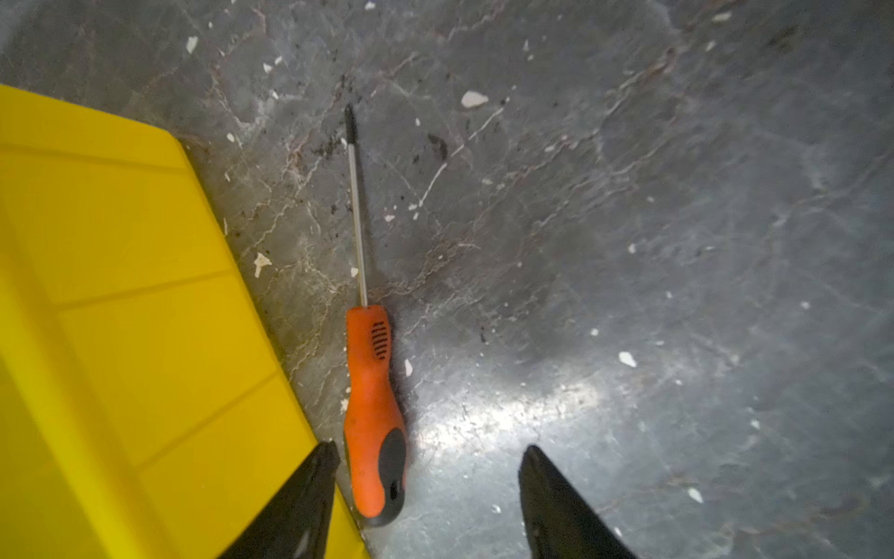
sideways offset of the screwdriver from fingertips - 22 mm to the left.
